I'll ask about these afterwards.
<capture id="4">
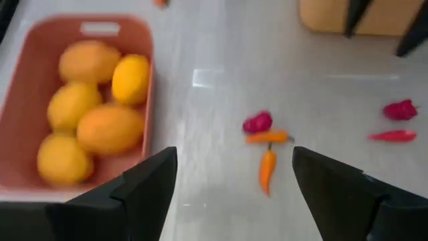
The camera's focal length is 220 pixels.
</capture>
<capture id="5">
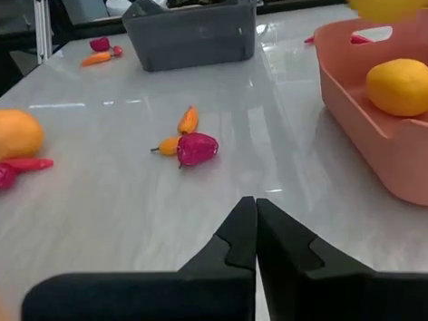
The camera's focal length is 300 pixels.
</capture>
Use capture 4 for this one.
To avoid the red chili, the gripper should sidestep left.
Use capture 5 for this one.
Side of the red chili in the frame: left.
